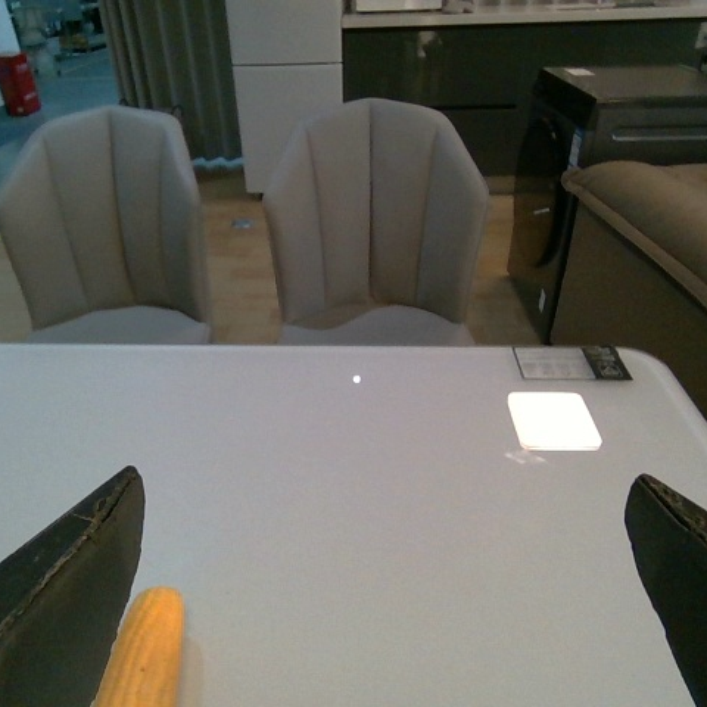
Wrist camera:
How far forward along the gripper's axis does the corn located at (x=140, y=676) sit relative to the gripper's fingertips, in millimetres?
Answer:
149 millimetres
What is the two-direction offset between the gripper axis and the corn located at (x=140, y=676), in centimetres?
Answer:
13.6 centimetres left, 29.9 centimetres down
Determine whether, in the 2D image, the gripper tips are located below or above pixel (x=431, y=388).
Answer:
below
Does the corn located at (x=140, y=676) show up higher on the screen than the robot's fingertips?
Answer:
no
